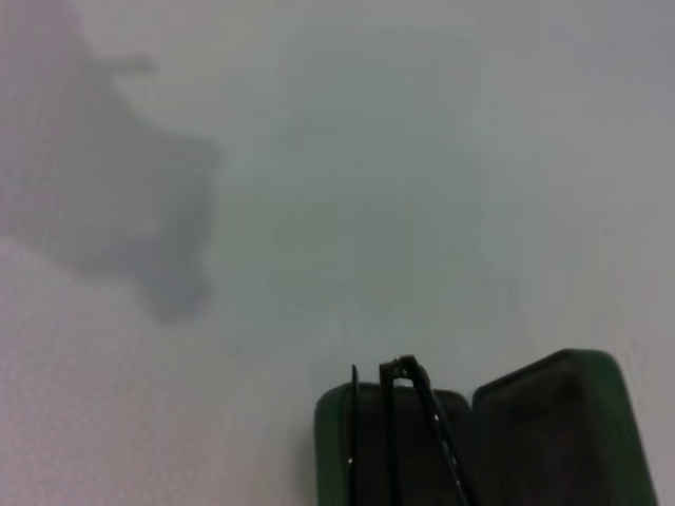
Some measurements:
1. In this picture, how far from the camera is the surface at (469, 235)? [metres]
0.290 m
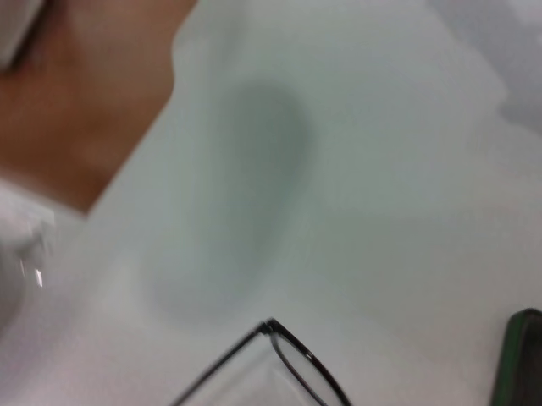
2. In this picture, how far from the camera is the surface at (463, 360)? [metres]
0.283 m
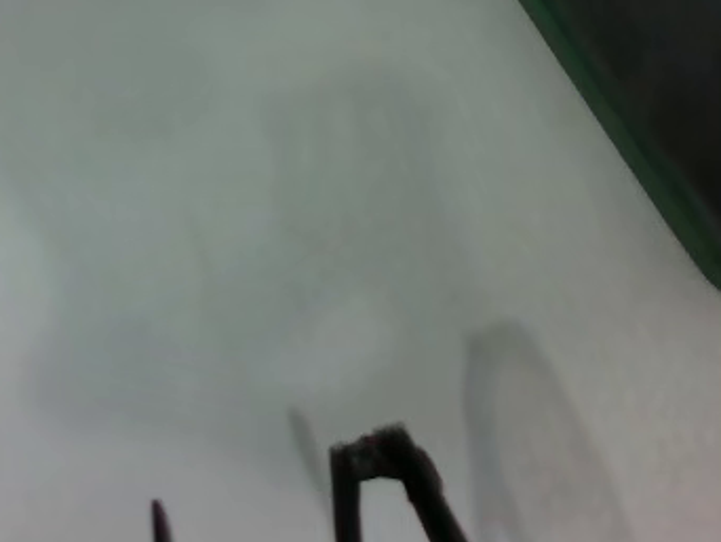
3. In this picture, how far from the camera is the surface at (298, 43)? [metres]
0.264 m
